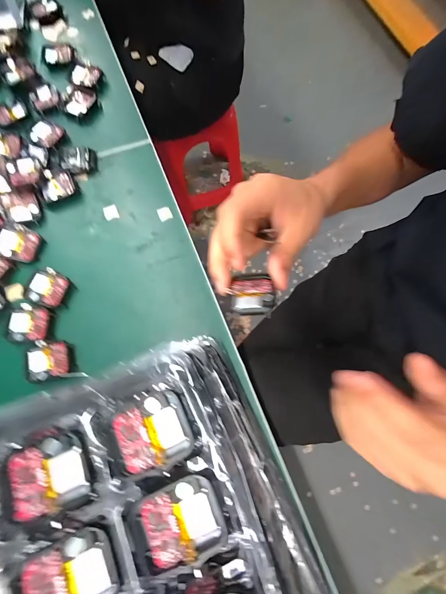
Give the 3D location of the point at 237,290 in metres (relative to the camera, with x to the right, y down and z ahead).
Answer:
(0.013, -0.004, 0.199)

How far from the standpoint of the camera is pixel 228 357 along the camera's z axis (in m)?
0.256

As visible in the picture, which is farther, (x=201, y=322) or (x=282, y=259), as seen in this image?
(x=201, y=322)

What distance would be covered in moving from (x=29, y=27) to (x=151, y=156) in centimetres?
30.3

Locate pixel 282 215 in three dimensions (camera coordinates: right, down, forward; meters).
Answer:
(0.051, -0.066, 0.209)

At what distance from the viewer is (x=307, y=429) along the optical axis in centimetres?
33.0

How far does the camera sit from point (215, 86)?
0.693m

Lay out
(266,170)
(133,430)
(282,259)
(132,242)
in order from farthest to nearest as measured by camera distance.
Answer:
(266,170)
(132,242)
(282,259)
(133,430)

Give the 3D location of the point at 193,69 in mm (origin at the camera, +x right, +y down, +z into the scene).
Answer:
(-67, -528, 624)

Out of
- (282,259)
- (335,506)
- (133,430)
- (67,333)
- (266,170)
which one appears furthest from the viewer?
(266,170)

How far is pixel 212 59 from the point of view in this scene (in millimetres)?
629

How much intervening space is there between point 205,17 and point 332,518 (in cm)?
138.0

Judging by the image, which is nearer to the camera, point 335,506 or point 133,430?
point 133,430

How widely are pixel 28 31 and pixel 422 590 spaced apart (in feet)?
5.416

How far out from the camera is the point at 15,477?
123mm

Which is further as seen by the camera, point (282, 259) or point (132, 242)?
point (132, 242)

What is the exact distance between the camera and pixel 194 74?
24.85 inches

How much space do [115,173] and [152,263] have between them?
0.132 meters

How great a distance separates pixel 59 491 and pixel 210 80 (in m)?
0.846

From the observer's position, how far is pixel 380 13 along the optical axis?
1741mm

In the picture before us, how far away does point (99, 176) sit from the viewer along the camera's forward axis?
325 mm

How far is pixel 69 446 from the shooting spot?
0.418 feet

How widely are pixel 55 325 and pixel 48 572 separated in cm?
20.7
